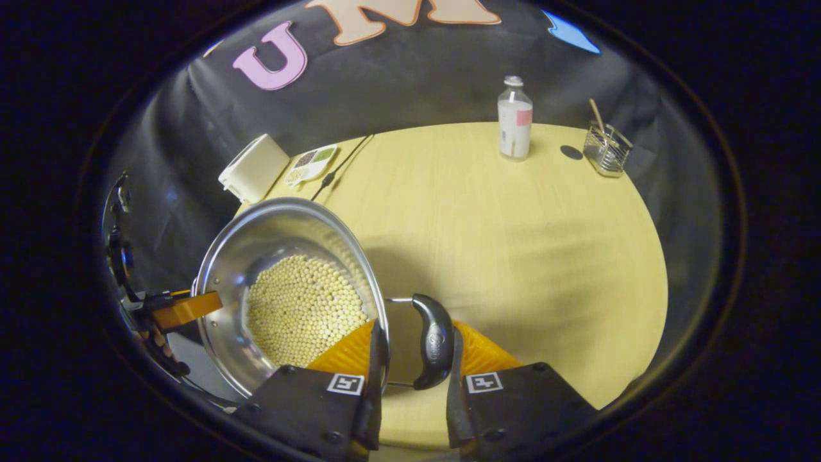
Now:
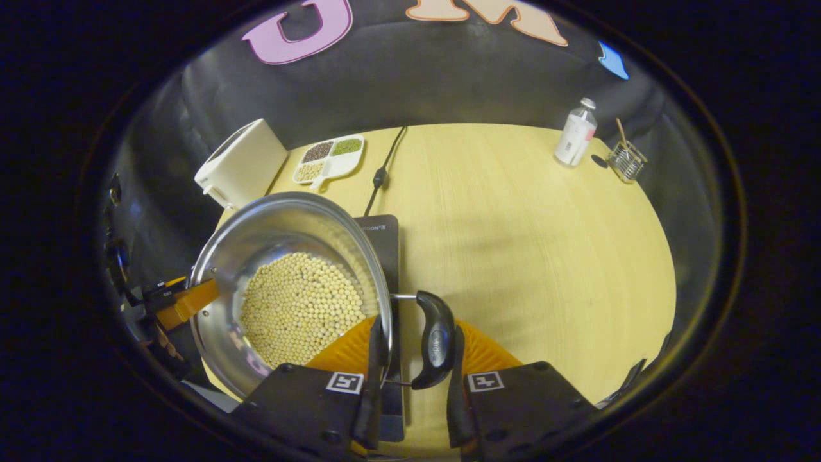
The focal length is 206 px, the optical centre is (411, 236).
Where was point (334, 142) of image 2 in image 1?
[318, 151]
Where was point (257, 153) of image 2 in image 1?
[264, 160]
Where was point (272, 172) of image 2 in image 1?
[276, 174]
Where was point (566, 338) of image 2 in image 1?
hidden
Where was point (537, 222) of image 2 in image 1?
[436, 215]
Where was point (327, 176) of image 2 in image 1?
[303, 178]
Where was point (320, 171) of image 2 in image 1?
[300, 175]
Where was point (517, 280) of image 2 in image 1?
[390, 264]
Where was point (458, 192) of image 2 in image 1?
[378, 189]
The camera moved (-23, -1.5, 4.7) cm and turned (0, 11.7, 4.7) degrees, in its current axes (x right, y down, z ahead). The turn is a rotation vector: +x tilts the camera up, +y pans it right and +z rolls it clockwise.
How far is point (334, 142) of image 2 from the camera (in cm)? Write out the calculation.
Match in image 1: (318, 151)
Lens distortion: too large to triangulate
Depth ≈ 41.4 cm
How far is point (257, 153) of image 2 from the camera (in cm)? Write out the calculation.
Match in image 1: (264, 160)
Lens distortion: too large to triangulate
Depth ≈ 32.5 cm
